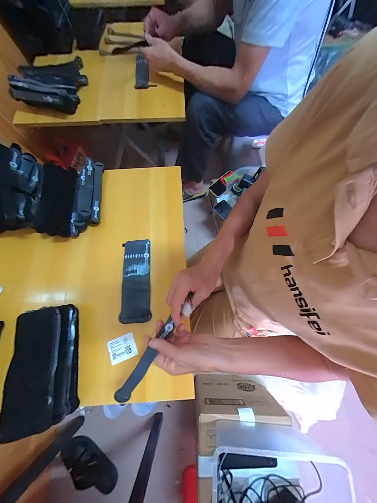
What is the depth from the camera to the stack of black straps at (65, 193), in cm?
44.4
